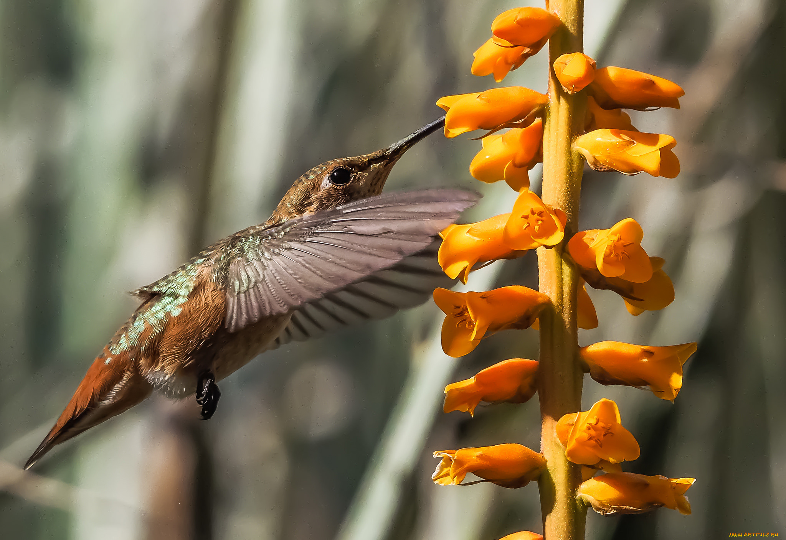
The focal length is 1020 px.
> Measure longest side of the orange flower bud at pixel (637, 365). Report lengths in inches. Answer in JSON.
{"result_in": 0.5}
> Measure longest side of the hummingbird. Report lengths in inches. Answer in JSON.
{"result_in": 3.9}
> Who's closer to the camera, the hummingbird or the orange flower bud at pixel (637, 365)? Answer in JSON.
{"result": "orange flower bud"}
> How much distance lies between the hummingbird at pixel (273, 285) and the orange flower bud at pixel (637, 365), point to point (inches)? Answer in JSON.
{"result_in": 2.8}
